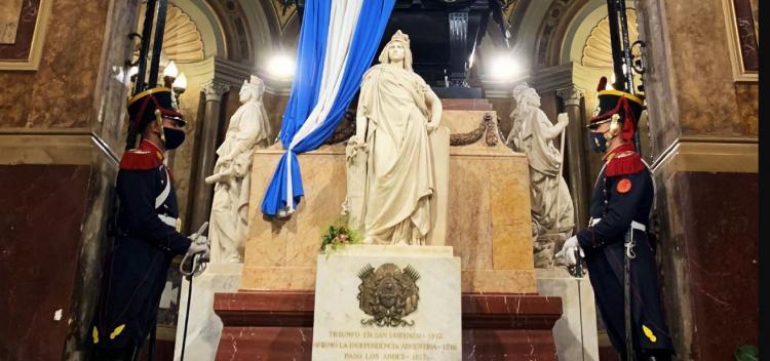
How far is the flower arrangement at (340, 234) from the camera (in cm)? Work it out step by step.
Edges: (320, 250), (360, 234)
Real size ≈ 30.7 cm
Apparent size = √((360 − 320)² + (250 − 234)²) = 43 px
Focal length ≈ 670 px
Distance = focal length × real size / apparent size = 670 × 30.7 / 43 = 478.3 cm
